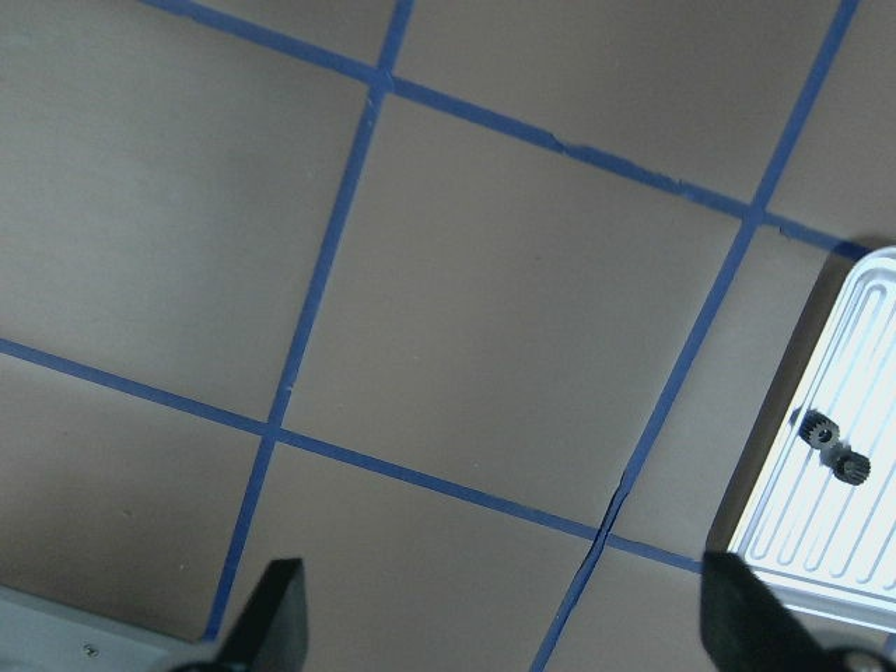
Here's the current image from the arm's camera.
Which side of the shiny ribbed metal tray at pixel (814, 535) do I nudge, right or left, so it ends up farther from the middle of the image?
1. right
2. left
2
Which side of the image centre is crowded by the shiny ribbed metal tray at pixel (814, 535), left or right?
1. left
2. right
2
